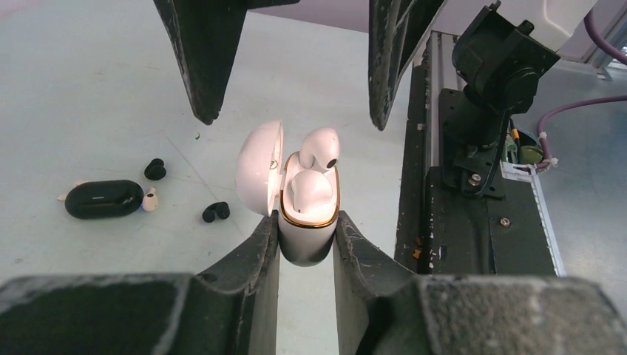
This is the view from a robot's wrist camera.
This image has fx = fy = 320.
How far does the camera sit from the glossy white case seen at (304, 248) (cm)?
I'd estimate 11.5 cm.
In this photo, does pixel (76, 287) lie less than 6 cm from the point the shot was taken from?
yes
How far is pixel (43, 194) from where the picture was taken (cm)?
Around 32.0 cm.
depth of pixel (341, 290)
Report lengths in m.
Approximately 0.096 m.
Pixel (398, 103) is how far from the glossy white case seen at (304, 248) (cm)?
Estimated: 39.4 cm.
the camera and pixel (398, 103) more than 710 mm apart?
no
